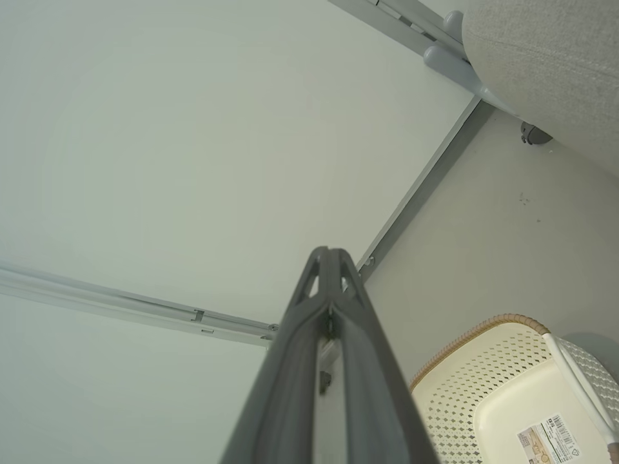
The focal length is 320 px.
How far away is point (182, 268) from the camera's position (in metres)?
0.998

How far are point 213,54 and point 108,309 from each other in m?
0.790

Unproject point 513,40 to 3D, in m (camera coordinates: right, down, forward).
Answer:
(0.196, -0.183, 0.290)

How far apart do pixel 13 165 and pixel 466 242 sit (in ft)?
3.630

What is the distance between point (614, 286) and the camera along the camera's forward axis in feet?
1.392

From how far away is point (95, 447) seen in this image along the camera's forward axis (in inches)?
32.70

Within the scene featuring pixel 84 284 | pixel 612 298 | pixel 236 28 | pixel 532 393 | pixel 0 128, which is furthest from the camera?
pixel 84 284

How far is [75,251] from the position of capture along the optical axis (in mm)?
937

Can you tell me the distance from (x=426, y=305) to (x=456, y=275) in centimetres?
11.4

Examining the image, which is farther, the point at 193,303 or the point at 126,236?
the point at 193,303

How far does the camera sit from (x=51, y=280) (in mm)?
981

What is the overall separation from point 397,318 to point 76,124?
36.56 inches

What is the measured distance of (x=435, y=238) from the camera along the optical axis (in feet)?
2.702

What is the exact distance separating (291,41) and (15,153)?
2.316 ft

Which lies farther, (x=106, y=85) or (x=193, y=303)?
(x=193, y=303)

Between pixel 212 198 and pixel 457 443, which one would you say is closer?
pixel 457 443

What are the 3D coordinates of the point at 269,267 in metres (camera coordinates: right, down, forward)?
(-0.127, 0.112, 1.013)

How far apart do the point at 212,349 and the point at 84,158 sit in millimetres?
634

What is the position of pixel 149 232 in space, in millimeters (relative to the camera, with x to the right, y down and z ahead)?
(-453, 1, 910)

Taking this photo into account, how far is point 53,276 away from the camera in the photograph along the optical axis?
979mm

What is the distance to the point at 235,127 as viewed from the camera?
74.6cm

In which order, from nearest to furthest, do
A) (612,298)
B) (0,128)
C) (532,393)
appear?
1. (612,298)
2. (532,393)
3. (0,128)

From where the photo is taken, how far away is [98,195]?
2.727 feet
